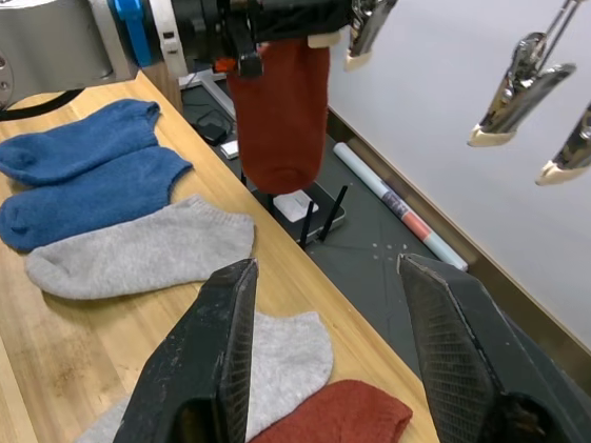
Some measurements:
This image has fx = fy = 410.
(1) Straight-line distance, point x=65, y=358 to point x=37, y=407, in inches? Format: JSON
Solution: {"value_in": 1.4}
(2) Compute the depth of point x=316, y=371 in camera coordinates. I need it in inches. Format: JSON
Solution: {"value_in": 12.4}
(3) Point x=65, y=358 is how far from the camera, in inches? Format: JSON
Solution: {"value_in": 11.9}
(4) In this picture, how far from the camera is point x=27, y=113, in inches? Format: JSON
Solution: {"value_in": 9.6}
(5) Could you estimate how far point x=184, y=380 is from the camera, in inches? Format: JSON
Solution: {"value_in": 2.4}
(6) how far is point x=27, y=113 from point x=184, y=380 in real life
I need it in inches. Format: JSON
Solution: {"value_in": 9.8}
(7) Of the two, point x=60, y=134 and point x=37, y=407, which one is farther back? Format: JSON
Solution: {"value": "point x=60, y=134"}
(8) From the viewpoint of this shot, is point x=196, y=207 under 7.6 in away? Format: JSON
Solution: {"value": false}
